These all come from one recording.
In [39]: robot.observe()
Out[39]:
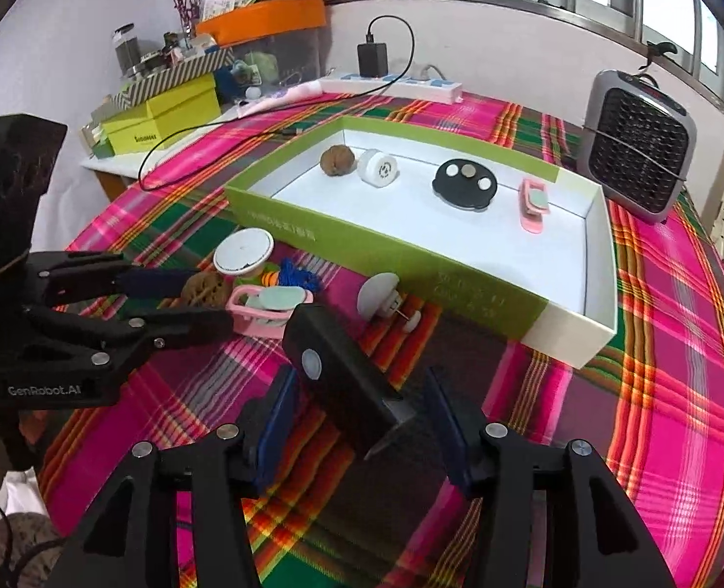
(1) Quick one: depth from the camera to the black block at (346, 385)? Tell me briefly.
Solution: It's roughly 3.8in from the lens.
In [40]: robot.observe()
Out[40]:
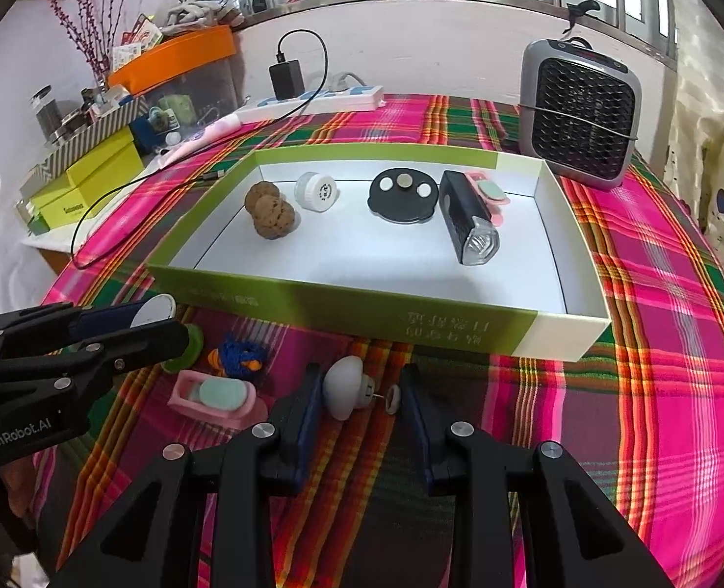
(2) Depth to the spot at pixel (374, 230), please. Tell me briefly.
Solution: 7.6in or so.
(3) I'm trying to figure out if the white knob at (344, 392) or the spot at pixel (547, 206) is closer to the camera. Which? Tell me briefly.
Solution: Going with the white knob at (344, 392).
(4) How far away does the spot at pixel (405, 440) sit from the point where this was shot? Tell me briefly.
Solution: Estimated at 4.4in.
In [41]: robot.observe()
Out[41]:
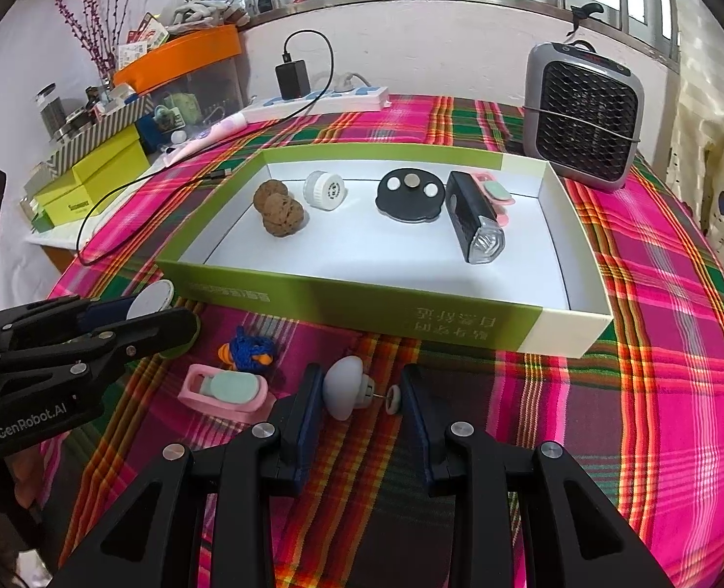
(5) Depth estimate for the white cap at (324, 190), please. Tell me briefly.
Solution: The white cap at (324, 190) sits about 7.9in away.
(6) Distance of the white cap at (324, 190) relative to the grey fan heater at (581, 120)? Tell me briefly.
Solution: approx 9.0in
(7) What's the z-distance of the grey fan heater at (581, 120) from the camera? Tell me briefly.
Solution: The grey fan heater at (581, 120) sits about 6.8in away.
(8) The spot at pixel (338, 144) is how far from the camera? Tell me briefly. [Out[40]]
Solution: That's 8.4in.
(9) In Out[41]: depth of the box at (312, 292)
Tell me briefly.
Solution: Somewhere near 5.1in.
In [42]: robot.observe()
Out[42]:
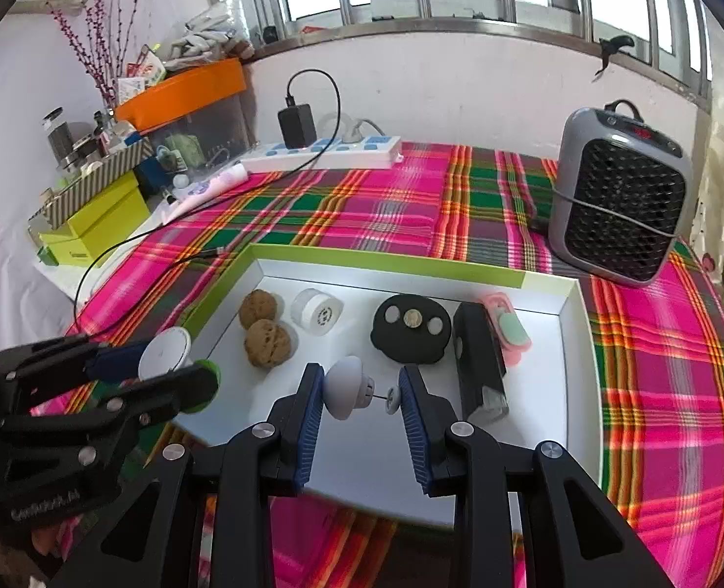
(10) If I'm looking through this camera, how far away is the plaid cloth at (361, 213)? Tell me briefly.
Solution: Its depth is about 11.8in.
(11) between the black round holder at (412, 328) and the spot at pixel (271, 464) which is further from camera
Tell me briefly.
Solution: My answer is the black round holder at (412, 328).
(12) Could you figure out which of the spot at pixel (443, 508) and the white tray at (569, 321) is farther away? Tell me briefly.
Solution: It would be the white tray at (569, 321).
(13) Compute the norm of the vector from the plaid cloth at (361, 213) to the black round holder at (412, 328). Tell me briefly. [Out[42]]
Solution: Roughly 6.6in.
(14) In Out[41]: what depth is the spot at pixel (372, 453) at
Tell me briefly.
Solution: Somewhere near 4.3in.
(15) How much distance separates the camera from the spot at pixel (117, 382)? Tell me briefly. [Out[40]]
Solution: Estimated at 5.4in.
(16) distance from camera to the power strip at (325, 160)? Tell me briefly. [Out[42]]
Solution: Depth: 15.4in.
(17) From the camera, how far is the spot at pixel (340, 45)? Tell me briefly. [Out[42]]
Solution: It's 15.8in away.
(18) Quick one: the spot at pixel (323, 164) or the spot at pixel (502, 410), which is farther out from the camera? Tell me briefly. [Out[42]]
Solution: The spot at pixel (323, 164) is deeper.
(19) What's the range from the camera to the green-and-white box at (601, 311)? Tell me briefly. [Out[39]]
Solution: About 4.6in.
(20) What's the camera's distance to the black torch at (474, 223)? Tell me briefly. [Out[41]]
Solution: Maybe 6.0in.
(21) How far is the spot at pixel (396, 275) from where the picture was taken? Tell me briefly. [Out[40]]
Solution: It's about 6.5in away.
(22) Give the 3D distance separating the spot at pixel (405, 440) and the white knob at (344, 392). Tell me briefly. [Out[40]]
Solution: I get 1.3in.
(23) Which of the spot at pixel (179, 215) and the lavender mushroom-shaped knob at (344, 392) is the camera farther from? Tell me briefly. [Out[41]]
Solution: The spot at pixel (179, 215).
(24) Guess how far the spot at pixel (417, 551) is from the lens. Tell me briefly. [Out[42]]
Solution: Close to 4.0in.
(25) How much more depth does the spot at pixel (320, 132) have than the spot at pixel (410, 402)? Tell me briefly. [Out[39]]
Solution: Just about 4.7in.
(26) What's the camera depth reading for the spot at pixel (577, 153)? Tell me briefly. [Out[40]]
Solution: 7.7in, roughly.
